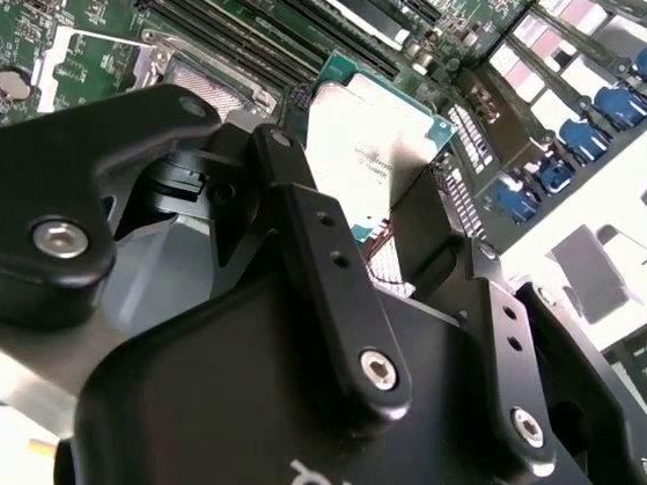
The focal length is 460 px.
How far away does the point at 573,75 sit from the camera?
1.065ft

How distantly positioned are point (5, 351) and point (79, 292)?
0.041 feet

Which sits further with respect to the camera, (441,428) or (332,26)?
(332,26)

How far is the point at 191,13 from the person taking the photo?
288 millimetres

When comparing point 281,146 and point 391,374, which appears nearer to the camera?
point 391,374

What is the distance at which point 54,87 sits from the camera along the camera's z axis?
272mm

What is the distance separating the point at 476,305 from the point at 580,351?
0.104 ft

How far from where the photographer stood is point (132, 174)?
3.49 inches

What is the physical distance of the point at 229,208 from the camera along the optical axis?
11.3 cm

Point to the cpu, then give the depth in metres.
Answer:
(367, 131), 0.147 metres

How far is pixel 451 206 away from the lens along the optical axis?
0.483 feet

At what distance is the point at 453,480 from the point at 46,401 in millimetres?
59

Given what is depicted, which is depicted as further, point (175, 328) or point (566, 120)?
point (566, 120)

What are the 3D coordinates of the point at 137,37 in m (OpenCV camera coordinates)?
(-0.121, -0.133, 0.300)

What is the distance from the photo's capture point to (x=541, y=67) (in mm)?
246

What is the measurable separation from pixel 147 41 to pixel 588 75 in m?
0.302

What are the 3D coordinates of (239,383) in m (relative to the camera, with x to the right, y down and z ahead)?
(-0.012, 0.020, 0.064)

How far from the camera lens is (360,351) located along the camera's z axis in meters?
0.069

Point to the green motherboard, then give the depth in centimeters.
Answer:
[87, 57], 30.7 centimeters
